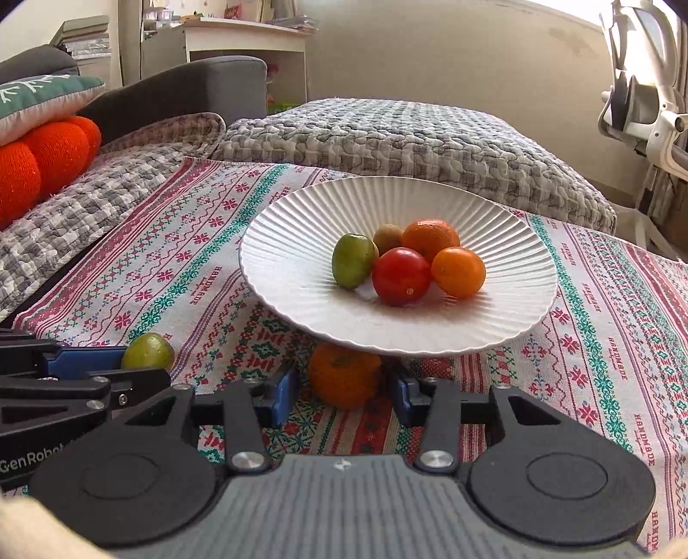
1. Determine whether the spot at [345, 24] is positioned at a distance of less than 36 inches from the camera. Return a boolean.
False
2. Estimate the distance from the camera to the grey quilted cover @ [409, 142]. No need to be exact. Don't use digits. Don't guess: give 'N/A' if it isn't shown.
Fifteen inches.
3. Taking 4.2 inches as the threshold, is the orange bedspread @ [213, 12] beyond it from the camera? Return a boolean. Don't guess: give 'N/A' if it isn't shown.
N/A
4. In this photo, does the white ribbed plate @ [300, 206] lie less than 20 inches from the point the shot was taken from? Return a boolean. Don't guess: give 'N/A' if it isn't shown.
True
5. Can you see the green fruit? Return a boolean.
True
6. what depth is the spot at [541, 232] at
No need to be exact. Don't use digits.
Twelve inches.
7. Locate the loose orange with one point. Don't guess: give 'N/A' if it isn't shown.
[344, 380]
